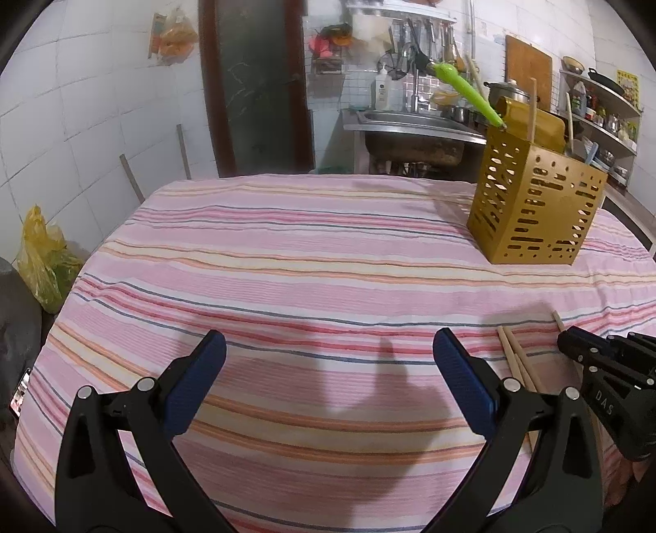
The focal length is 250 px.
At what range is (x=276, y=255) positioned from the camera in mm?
228

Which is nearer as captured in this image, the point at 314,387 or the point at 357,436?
the point at 357,436

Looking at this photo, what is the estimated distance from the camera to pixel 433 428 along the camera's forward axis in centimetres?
11.2

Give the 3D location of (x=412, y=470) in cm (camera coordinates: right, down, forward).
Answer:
(4.4, 11.0, 9.4)

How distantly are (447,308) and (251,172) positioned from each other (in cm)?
161.4

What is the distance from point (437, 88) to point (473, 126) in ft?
0.959

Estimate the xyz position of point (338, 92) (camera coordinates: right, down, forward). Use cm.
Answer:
(5.6, -93.3, 117.3)

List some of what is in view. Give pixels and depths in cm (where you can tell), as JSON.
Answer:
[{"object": "sink", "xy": [413, 126], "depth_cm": 78.5}, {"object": "door", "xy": [253, 82], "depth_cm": 115.7}, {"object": "yellow bag", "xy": [40, 263]}]

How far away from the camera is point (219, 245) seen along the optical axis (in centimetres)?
24.1

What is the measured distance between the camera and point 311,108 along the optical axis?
124.7 cm

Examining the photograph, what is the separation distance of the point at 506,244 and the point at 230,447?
0.916 ft

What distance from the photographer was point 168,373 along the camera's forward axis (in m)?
0.069

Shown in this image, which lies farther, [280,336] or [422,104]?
[422,104]

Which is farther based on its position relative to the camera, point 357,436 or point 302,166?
point 302,166

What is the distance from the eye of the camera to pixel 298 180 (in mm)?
360

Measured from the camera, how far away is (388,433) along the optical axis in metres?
0.112

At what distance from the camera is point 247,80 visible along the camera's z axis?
1147mm

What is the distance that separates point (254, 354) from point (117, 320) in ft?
0.452
